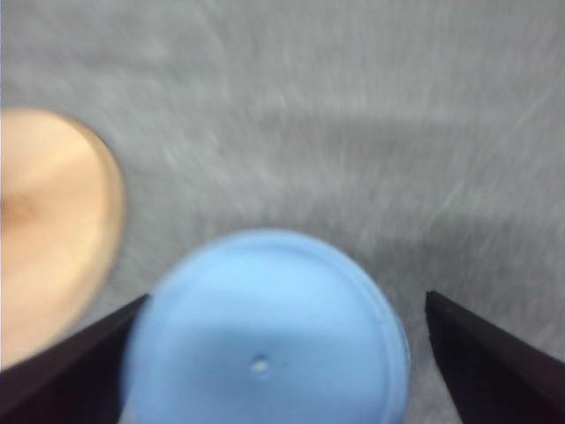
Where along the depth axis is the point at x=157, y=264, counting from the camera?
8.1 in
What distance separates the point at x=516, y=349 from the point at x=261, y=375?
2.2 in
camera to the point at x=232, y=138 distance pls
8.8 in
Determine whether the point at x=516, y=349 is positioned farther from the camera than the point at x=514, y=168. (Y/N)
N
What is the true 3D distance from the point at x=440, y=228 to the point at x=157, y=264?
5.6 in
What distance is the point at x=440, y=228 from the camera at?
7.5 in
depth from camera for the point at x=261, y=375
3.1 in
